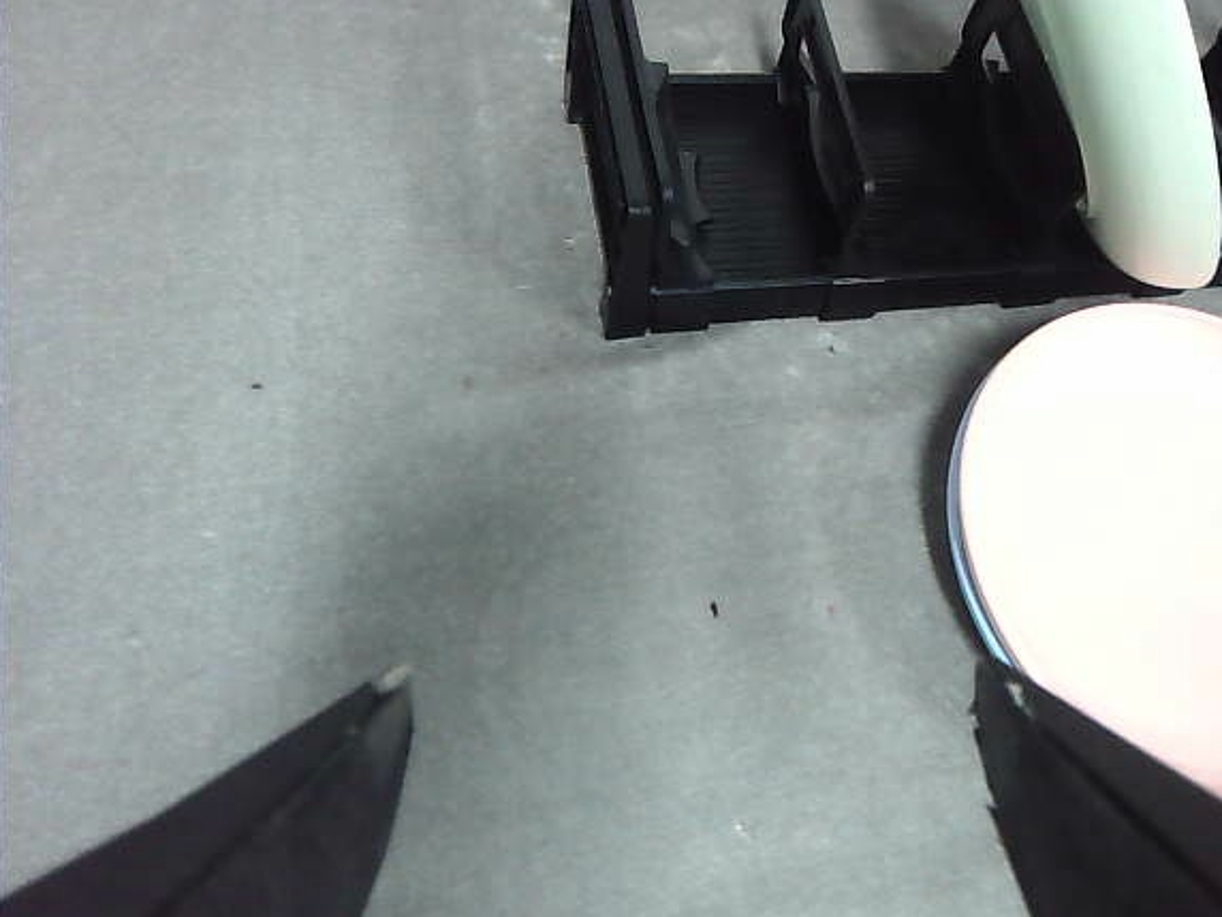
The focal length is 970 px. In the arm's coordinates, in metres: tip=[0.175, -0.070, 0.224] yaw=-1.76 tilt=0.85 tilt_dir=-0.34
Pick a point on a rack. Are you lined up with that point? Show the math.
Rack: pixel (800, 191)
Spot straight below the gripper: (592, 855)
Offset right in the picture ≈ 0.075 m
Offset up in the picture ≈ 0.263 m
Picture right, in the arm's axes = (cos(yaw), sin(yaw)) = (cos(-1.76), sin(-1.76)) = (-0.188, -0.982)
Picture up, in the arm's axes = (-sin(yaw), cos(yaw)) = (0.982, -0.188)
Move = offset right × picture right + offset up × picture up = 0.075 × (-0.188, -0.982) + 0.263 × (0.982, -0.188) = (0.244, -0.123) m
New position = tip + move = (0.175, -0.070) + (0.244, -0.123) = (0.419, -0.193) m
Length of the move = √(0.244² + (-0.123)²) = 0.273 m
Lined up (within 0.02 m)? 0.273 ≥ 0.02, so no
